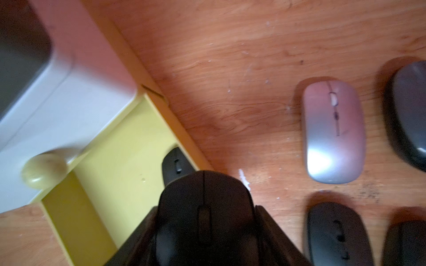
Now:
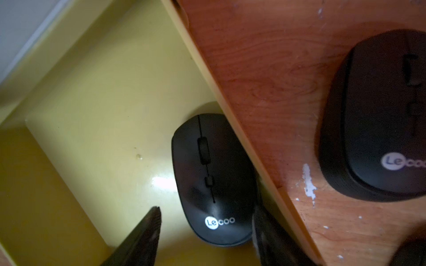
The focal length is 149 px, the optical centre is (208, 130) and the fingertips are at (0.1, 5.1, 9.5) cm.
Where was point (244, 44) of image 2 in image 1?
[196, 109]
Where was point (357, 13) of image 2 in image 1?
[246, 90]
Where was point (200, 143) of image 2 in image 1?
[176, 163]
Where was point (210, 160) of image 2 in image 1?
[181, 171]
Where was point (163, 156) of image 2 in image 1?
[157, 176]
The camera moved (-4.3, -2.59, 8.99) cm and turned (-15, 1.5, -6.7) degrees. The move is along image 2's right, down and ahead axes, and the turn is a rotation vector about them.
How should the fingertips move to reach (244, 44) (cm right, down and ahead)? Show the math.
In image 1: (196, 109)
Lens distortion: small
Corrected for the turn = (196, 109) rotated by (15, -1.5, 6.7) degrees = (196, 65)
Disparity in x = 196 - 244 = -48 px
Pixels from centre = 196 - 208 = -12 px
Depth = (focal length × move right - pixels from centre × move ahead) / disparity = (149 × (-4.3) - (-12) × 8.99) / (-48) = (-640.7 - (-107.88)) / (-48) = -532.82 / (-48) = 11.1 cm
Right of the camera ≈ 2.6 cm
Down from the camera ≈ -6.0 cm
Offset = (right, down, depth) - fingertips = (2.6, -6.0, 11.1) - (0.1, 5.1, 9.5) = (2.5, -11.1, 1.6) cm
Would the fingertips close on that exact spot? no
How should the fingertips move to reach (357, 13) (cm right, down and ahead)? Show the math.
In image 1: (246, 90)
Lens distortion: small
Corrected for the turn = (246, 90) rotated by (15, -1.5, 6.7) degrees = (253, 50)
Disparity in x = 253 - 357 = -104 px
Pixels from centre = 253 - 208 = 45 px
Depth = (focal length × move right - pixels from centre × move ahead) / disparity = (149 × (-4.3) - 45 × 8.99) / (-104) = (-640.7 - 404.55) / (-104) = -1045.25 / (-104) = 10.1 cm
Right of the camera ≈ 10.1 cm
Down from the camera ≈ -7.4 cm
Offset = (right, down, depth) - fingertips = (10.1, -7.4, 10.1) - (0.1, 5.1, 9.5) = (10.0, -12.5, 0.6) cm
Would the fingertips close on that exact spot? no
